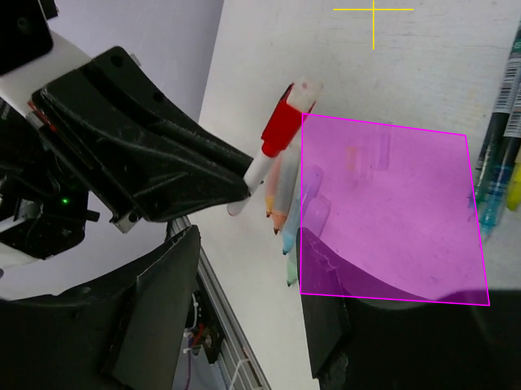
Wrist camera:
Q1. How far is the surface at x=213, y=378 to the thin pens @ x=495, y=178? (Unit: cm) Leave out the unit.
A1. 51.2

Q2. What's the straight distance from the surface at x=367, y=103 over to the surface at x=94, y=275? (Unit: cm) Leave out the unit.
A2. 80.4

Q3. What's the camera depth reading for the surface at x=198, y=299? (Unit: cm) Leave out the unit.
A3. 58.0

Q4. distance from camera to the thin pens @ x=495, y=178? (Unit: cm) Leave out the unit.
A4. 18.0

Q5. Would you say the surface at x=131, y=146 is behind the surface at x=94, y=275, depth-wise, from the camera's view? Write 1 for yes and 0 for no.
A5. 0

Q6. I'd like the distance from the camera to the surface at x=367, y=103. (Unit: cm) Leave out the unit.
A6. 28.1

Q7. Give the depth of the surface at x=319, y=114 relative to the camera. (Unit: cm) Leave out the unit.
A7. 33.9

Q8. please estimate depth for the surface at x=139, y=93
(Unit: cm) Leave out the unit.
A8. 18.7

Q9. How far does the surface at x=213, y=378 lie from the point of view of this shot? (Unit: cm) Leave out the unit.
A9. 52.7

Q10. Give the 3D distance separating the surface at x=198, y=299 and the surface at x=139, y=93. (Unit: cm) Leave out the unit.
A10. 46.5

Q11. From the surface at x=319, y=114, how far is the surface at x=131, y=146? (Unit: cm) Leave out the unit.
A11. 22.2

